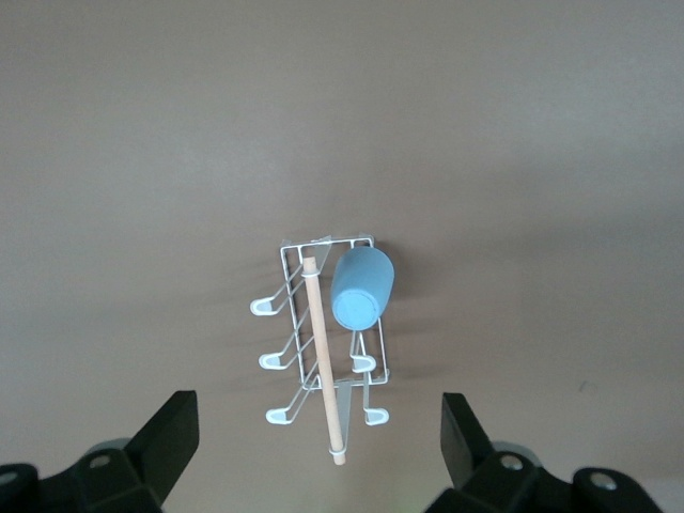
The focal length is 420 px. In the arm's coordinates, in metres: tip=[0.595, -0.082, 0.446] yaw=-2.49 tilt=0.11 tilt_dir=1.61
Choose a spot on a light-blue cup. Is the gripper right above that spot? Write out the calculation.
Light-blue cup: at (364, 271)
Going straight down, the gripper lands at: (355, 262)
Error right in the image ≈ 0.012 m
Error up in the image ≈ -0.009 m
Image right, in the arm's axes = (cos(yaw), sin(yaw)) = (cos(-2.49), sin(-2.49)) = (-0.795, -0.606)
Image up, in the arm's axes = (-sin(yaw), cos(yaw)) = (0.606, -0.795)
Move = error right × image right + error up × image up = 0.012 × (-0.795, -0.606) + (-0.009) × (0.606, -0.795) = (-0.015, 0.000) m
New position = tip + move = (0.595, -0.082) + (-0.015, 0.000) = (0.580, -0.082) m
Length of the move = √((-0.015)² + 0.000²) = 0.015 m
Lined up (within 0.02 m)? 0.015 < 0.02, so yes
